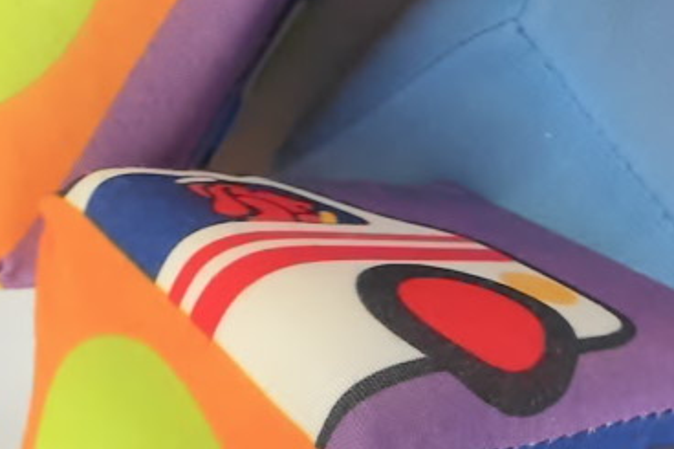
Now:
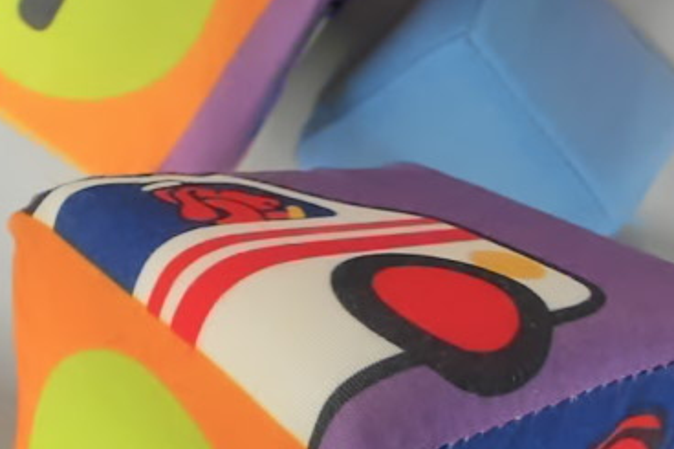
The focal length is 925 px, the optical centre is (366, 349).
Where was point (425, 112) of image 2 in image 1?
[452, 141]
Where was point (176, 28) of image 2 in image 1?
[50, 8]
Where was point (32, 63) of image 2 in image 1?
out of view
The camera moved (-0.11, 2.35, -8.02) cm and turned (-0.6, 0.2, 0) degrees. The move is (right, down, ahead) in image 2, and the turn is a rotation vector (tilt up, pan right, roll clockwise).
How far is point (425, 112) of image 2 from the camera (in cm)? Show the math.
In image 1: (452, 141)
Lens distortion: small
Without the rotation = (452, 141) rotated by (0.6, -0.2, 0) degrees = (449, 131)
Parallax in x = 449 − 425 = 24 px
Pixels from centre = 449 − 366 = 83 px
Depth = (focal length × move right − pixels from centre × move ahead) ÷ parallax = (925 × (-0.11) − 83 × (-8.02)) ÷ 24 = (-101.75 − (-665.66)) ÷ 24 = 563.91 ÷ 24 = 23.5 cm
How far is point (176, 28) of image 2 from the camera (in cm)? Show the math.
In image 1: (50, 8)
Lens distortion: small
Without the rotation = (50, 8) rotated by (0.6, -0.2, 0) degrees = (45, -3)
Parallax in x = 45 − 176 = -131 px
Pixels from centre = 45 − 366 = -321 px
Depth = (focal length × move right − pixels from centre × move ahead) ÷ parallax = (925 × (-0.11) − (-321) × (-8.02)) ÷ (-131) = (-101.75 − 2574.42) ÷ (-131) = -2676.17 ÷ (-131) = 20.4 cm
